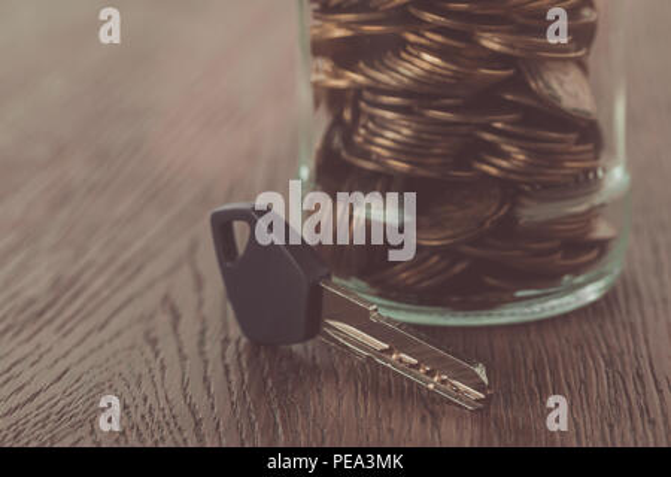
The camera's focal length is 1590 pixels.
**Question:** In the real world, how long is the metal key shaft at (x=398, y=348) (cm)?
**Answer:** 3.9 cm

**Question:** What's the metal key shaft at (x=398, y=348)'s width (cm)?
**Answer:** 0.8 cm

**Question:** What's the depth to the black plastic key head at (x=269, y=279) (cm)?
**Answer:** 35.0 cm

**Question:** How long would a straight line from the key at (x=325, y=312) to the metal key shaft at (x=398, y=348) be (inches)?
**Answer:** 0.9 in

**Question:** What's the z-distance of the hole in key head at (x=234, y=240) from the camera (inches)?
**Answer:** 14.3 in

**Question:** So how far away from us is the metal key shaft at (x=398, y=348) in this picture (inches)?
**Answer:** 13.0 in

